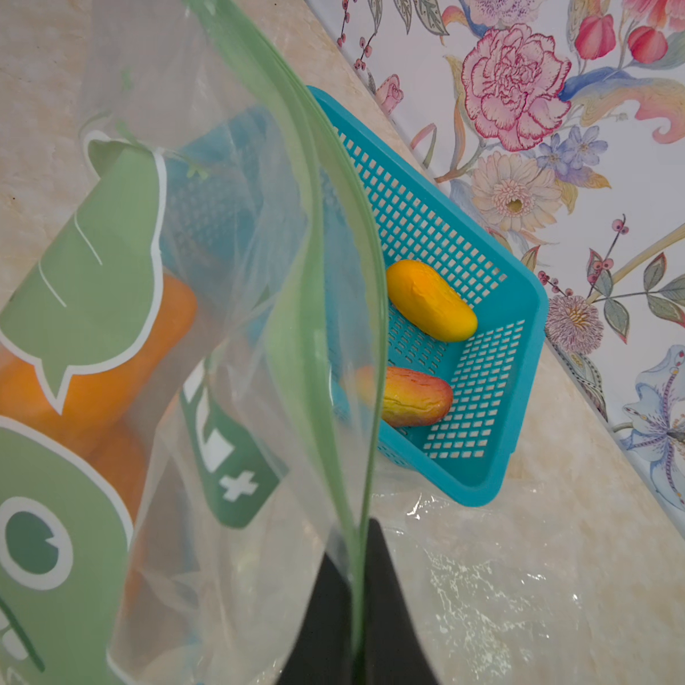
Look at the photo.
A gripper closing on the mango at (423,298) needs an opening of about 5.8 cm.
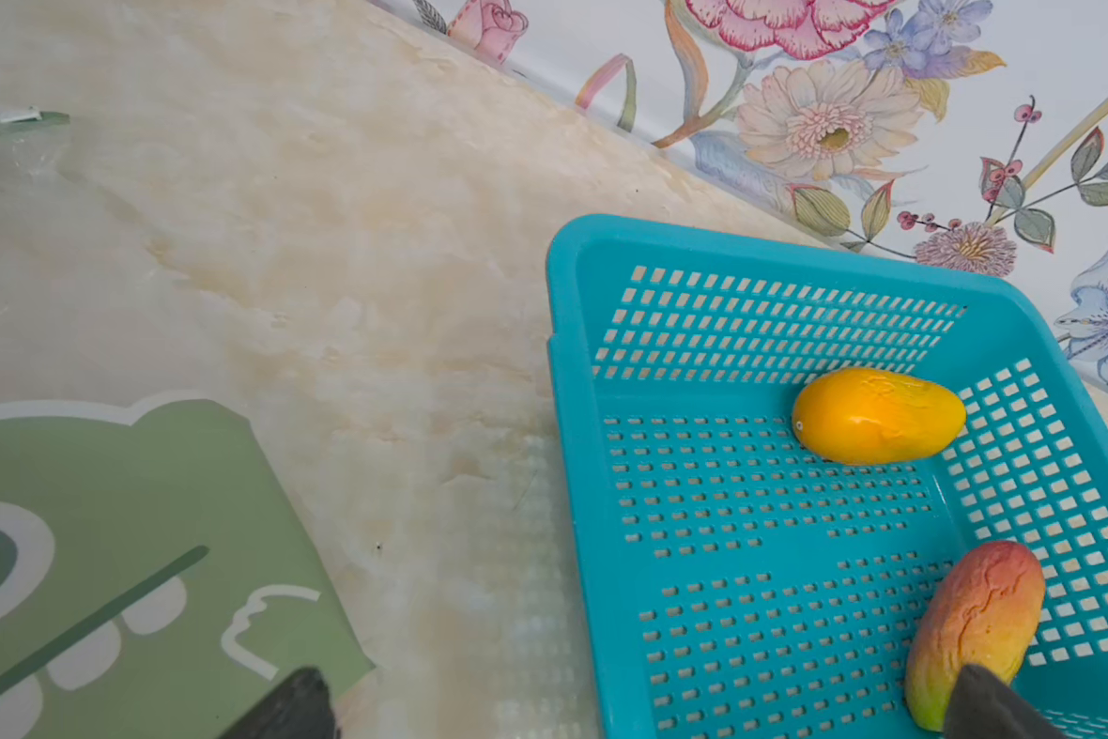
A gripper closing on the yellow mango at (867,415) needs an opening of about 5.3 cm.
